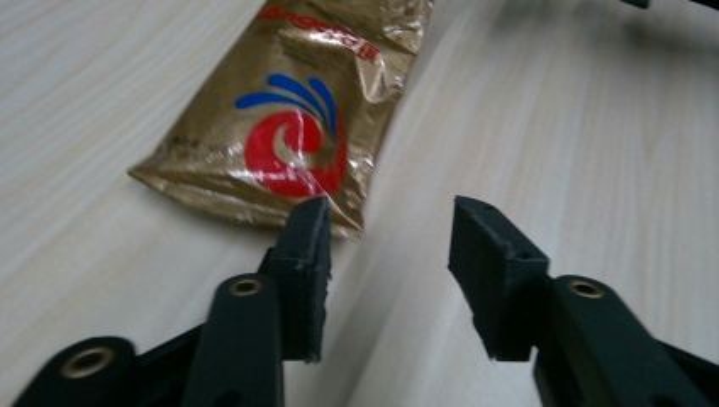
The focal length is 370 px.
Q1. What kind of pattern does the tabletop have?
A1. Pale wood grain with fine streaks

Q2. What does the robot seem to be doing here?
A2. It seems to be reaching toward a shiny packet, perhaps to pick it up.

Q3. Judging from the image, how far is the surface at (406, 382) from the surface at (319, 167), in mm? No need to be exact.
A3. 86 mm

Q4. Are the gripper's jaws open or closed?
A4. The gripper is open, with a clear gap between its jaws.

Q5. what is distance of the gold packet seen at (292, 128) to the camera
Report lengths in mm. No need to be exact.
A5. 152 mm

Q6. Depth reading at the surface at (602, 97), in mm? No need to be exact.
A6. 221 mm

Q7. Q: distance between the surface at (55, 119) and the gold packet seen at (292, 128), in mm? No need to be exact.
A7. 114 mm

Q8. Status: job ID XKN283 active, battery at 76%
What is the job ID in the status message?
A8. XKN283

